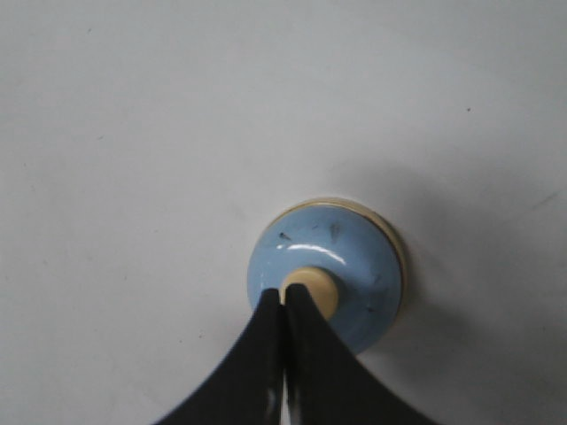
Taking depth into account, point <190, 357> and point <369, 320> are 9.5 cm apart.
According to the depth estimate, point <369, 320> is 15.2 cm from the camera.
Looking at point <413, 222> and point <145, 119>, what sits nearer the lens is point <413, 222>.
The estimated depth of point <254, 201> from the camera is 19.5 cm.
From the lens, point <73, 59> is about 21.6 cm away.
